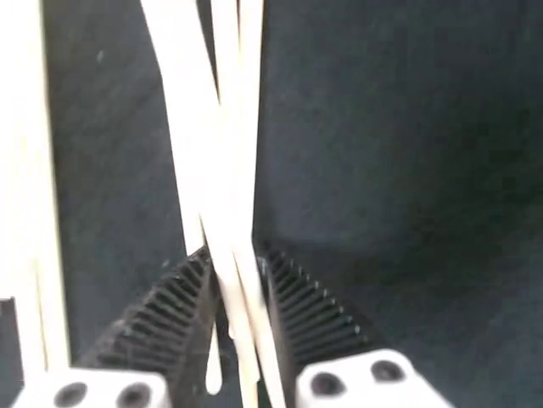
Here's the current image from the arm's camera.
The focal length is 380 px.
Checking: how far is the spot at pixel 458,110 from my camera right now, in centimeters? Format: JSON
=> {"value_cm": 11}
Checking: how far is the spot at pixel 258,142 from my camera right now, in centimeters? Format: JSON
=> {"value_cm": 11}
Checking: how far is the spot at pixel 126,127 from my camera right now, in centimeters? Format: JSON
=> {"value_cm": 10}
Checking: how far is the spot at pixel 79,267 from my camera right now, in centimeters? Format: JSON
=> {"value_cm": 12}
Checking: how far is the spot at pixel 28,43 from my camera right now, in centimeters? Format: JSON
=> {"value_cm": 9}
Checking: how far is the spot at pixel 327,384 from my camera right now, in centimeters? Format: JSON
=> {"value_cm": 8}
